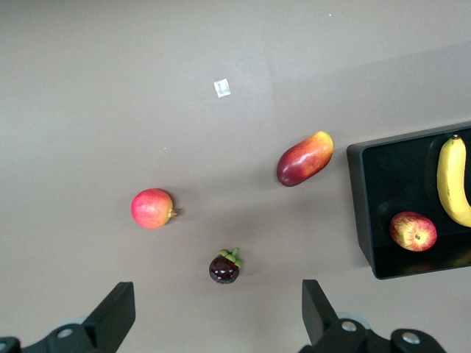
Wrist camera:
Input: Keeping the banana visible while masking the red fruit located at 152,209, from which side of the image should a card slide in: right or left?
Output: left
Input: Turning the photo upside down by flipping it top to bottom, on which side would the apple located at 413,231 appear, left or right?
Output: right
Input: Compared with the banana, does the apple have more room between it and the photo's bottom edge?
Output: no
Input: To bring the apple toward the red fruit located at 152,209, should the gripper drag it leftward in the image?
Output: yes
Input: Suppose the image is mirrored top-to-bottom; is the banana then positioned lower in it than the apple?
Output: yes
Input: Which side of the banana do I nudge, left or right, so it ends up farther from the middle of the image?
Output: left
